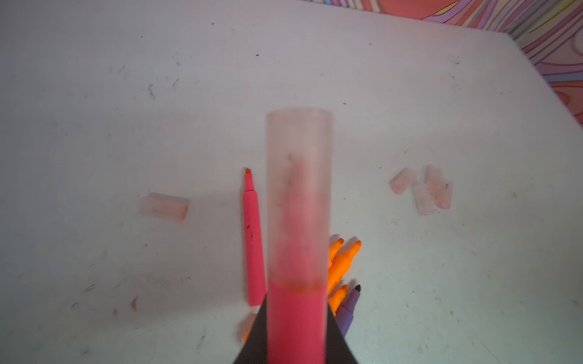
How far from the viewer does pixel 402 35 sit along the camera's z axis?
0.406 metres

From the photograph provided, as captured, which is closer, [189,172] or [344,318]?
[344,318]

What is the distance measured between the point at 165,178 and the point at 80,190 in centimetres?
6.7

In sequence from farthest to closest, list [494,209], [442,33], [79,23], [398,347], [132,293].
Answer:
[442,33], [494,209], [79,23], [398,347], [132,293]

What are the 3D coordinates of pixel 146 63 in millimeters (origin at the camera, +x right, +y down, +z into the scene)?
(-177, -128, 244)

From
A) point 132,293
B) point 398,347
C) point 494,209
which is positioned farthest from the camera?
point 494,209

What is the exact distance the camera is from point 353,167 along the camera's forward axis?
0.842ft

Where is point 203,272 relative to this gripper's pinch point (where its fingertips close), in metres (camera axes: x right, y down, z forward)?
(-0.078, 0.026, 0.083)

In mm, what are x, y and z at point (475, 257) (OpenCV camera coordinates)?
(223, 91, 249)

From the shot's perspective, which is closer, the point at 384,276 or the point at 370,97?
the point at 384,276

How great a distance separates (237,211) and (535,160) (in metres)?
0.500

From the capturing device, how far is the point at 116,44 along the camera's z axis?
0.803ft

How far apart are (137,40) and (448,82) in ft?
1.641

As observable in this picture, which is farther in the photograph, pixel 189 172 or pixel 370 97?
pixel 370 97

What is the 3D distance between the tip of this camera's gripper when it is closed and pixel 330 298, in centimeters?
11.2

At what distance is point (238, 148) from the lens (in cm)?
23.0

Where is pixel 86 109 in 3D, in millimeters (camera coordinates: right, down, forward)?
(-211, -66, 207)

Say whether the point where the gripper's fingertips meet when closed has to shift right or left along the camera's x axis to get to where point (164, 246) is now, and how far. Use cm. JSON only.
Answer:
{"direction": "left", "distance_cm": 11.2}

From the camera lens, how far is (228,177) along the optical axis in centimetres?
21.4

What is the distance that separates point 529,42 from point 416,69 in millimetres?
466

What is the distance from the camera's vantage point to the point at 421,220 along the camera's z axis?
250 mm

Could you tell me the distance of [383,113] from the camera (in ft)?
1.005

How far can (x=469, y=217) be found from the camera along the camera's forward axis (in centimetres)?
27.0

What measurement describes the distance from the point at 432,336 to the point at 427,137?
0.790 ft

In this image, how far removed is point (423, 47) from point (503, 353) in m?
0.460

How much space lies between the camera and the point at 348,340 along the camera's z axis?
18.4cm

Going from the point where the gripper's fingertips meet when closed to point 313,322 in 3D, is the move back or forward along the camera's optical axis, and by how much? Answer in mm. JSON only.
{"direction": "back", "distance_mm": 50}
